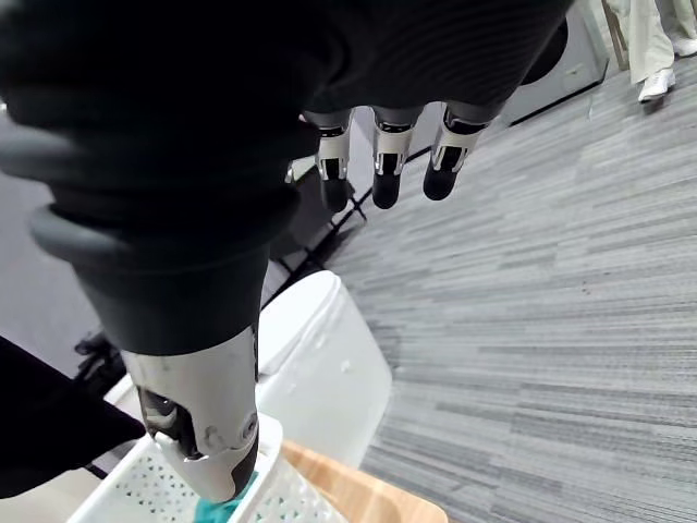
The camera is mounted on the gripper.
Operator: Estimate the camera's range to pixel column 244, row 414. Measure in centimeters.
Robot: Approx. 6.6 cm
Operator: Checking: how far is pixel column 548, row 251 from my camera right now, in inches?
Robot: Approx. 42.6 in
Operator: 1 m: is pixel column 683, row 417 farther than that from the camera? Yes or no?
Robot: No
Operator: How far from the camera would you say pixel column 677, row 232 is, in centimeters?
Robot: Approx. 84.2 cm
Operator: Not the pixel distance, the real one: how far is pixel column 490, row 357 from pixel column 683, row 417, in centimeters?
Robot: Approx. 38.7 cm
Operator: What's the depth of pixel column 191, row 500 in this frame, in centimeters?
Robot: Approx. 37.9 cm
